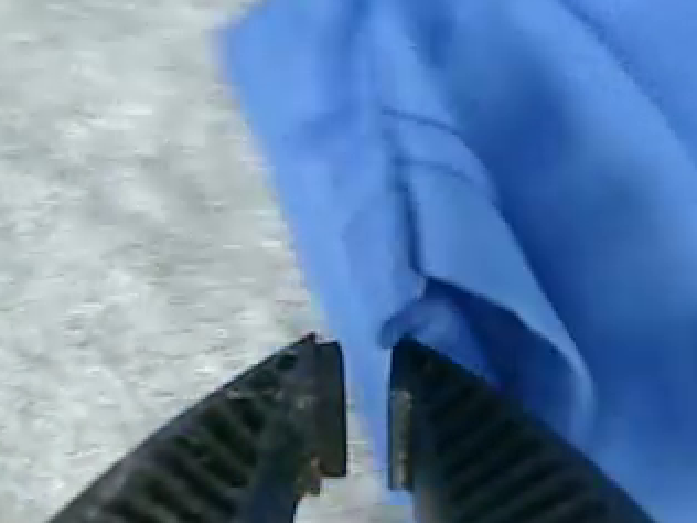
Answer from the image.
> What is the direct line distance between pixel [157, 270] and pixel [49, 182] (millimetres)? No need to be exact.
Straight-line distance, pixel [157, 270] to pixel [49, 182]: 24 mm.
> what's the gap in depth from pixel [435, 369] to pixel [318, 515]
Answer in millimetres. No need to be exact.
Relative to pixel [435, 369], pixel [318, 515] is further back by 83 mm.
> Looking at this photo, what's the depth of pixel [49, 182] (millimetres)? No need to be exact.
The distance from the camera to pixel [49, 182] is 174 mm.
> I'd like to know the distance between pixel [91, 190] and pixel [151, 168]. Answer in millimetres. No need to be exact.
Pixel [151, 168] lies at a distance from pixel [91, 190] of about 13 mm.
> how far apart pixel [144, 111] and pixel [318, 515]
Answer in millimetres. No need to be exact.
The 3D distance between pixel [144, 111] and pixel [318, 515] comes to 95 mm.
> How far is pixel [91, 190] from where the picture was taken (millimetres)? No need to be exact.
Seen from the camera, pixel [91, 190] lies at a depth of 174 mm.
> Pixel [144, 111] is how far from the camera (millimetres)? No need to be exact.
The depth of pixel [144, 111] is 162 mm.
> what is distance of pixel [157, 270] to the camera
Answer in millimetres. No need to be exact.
The depth of pixel [157, 270] is 181 mm.
